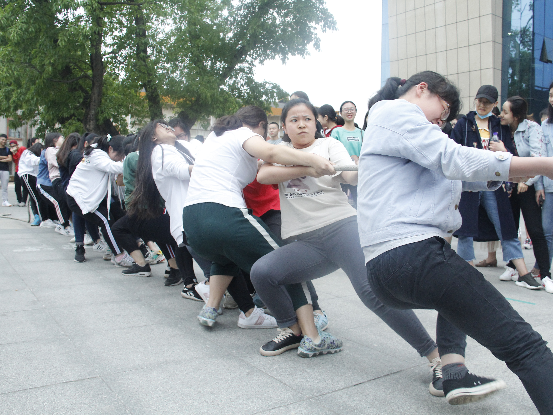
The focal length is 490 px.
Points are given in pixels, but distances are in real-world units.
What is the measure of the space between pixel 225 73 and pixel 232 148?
1630cm

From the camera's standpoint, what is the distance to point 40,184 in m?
8.58

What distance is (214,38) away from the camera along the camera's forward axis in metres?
17.2

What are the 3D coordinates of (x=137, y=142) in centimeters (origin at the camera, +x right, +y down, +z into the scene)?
(-154, -72, 543)

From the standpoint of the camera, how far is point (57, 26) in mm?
14012

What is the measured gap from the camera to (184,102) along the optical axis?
17.4 metres

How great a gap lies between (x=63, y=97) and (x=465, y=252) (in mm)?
14594

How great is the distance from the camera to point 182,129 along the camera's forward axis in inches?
228

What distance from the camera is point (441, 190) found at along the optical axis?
1.97 m

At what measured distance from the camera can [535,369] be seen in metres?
1.75

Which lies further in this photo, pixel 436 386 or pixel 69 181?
pixel 69 181

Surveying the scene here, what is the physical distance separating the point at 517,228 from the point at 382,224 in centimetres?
372

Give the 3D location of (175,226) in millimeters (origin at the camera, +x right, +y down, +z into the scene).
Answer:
(-881, 161, 4263)

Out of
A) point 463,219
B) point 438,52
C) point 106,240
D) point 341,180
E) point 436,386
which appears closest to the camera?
point 436,386

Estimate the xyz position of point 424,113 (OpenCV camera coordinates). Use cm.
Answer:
(62, -39, 205)

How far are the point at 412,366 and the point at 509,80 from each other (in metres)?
24.3

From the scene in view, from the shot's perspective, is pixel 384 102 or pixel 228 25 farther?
pixel 228 25

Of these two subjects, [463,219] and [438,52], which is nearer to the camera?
[463,219]

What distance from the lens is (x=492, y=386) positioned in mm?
2063

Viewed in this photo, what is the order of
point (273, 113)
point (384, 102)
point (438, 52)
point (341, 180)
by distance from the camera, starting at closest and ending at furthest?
point (384, 102), point (341, 180), point (438, 52), point (273, 113)

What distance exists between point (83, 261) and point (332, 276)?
3.29 m

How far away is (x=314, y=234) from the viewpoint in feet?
9.56

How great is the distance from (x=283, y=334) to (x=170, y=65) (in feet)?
49.0
